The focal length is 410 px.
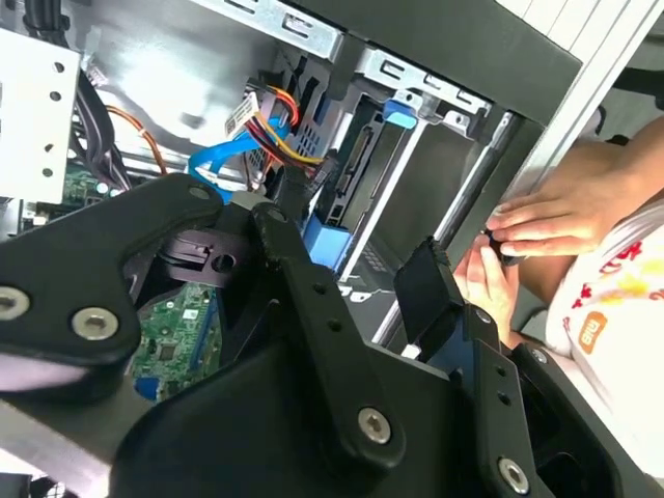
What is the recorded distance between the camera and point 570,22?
0.403m

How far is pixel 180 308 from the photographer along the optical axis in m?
0.398

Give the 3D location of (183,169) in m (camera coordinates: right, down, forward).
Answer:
(-0.122, -0.064, 0.342)

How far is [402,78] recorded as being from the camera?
182 millimetres

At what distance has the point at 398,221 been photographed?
308 millimetres

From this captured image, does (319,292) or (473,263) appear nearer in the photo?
(319,292)

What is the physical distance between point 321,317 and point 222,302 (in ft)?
0.121

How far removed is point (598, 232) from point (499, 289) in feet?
0.406

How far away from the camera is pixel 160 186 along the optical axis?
0.320ft

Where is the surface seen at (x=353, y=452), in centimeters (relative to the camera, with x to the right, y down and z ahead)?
(0.3, 2.9, 5.7)

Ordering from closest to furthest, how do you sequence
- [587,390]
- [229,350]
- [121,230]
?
[121,230], [229,350], [587,390]

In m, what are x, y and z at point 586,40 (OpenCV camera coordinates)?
(0.267, -0.214, 0.423)

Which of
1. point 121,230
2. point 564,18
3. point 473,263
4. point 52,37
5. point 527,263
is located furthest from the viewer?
point 527,263

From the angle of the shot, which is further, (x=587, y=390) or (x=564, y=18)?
(x=587, y=390)

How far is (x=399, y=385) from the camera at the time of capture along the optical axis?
8.4cm

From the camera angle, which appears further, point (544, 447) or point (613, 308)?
point (613, 308)

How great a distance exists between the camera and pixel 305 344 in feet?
0.245

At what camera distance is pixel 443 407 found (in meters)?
0.084

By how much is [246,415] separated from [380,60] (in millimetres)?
156

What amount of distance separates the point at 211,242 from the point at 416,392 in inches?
2.28

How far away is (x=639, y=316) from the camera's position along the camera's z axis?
598mm

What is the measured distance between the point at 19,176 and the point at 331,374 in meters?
0.153

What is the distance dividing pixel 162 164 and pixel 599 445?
29.1cm
